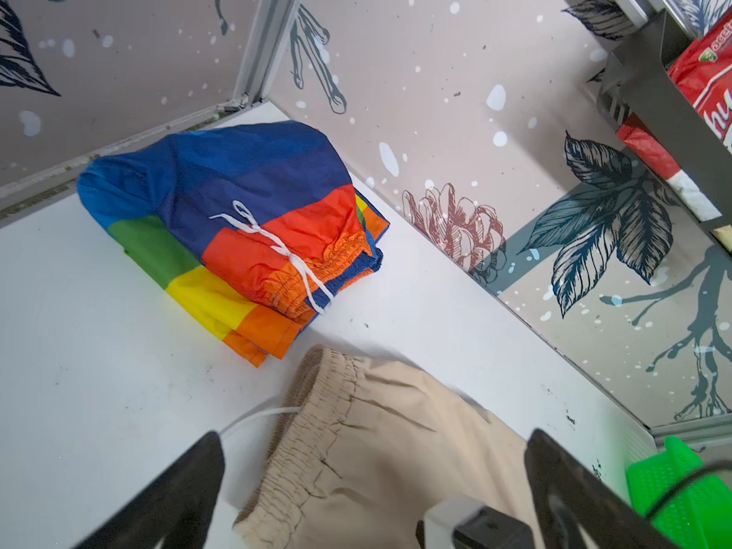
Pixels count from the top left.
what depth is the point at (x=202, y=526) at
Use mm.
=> 85mm
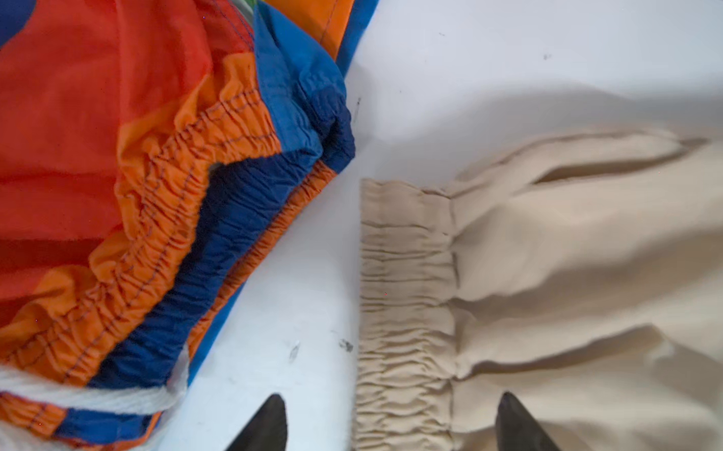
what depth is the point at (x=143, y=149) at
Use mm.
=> 127mm
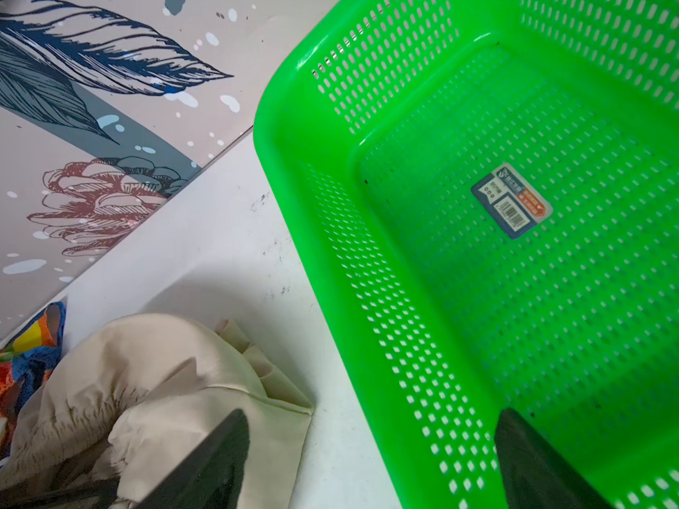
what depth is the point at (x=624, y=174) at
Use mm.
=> 182mm
